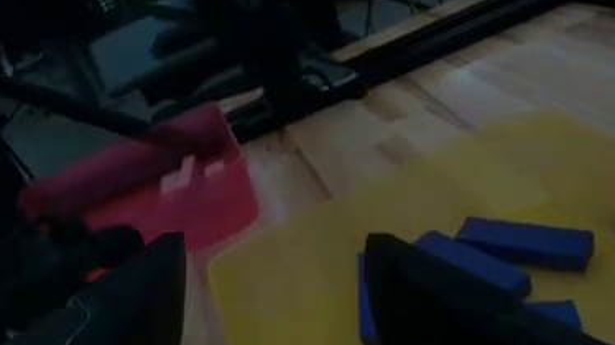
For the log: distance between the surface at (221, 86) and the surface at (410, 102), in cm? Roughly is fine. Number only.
36
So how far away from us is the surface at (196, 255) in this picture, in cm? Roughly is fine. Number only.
48
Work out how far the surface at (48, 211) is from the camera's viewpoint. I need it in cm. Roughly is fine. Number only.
61
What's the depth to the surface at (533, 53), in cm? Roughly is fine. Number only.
61
